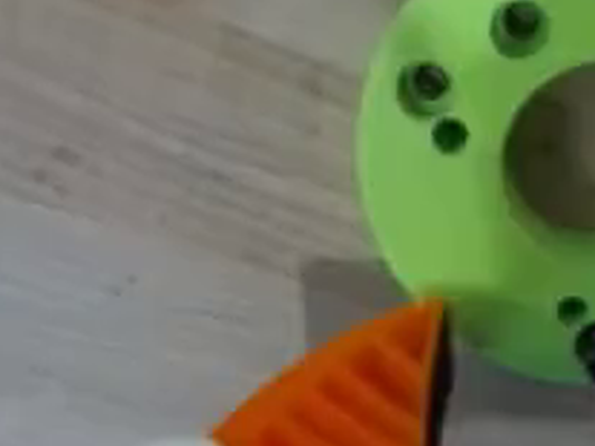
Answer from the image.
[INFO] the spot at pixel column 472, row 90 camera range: 18.4 cm
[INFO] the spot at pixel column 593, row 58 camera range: 17.7 cm
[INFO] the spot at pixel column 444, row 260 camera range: 19.8 cm
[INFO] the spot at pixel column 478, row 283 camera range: 20.1 cm
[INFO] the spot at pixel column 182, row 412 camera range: 24.1 cm
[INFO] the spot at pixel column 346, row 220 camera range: 21.8 cm
